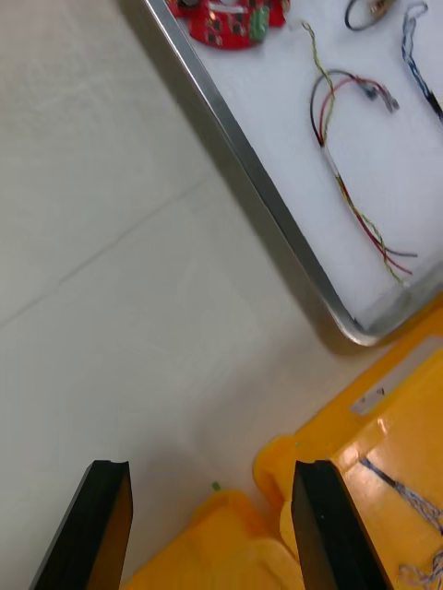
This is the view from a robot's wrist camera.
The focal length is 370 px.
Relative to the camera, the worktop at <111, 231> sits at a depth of 24.4 cm.
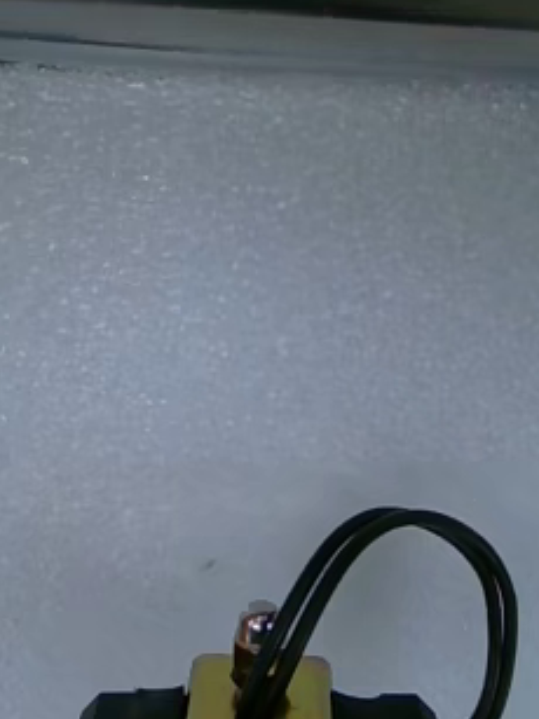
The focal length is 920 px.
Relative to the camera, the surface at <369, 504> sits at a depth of 12.3 cm.
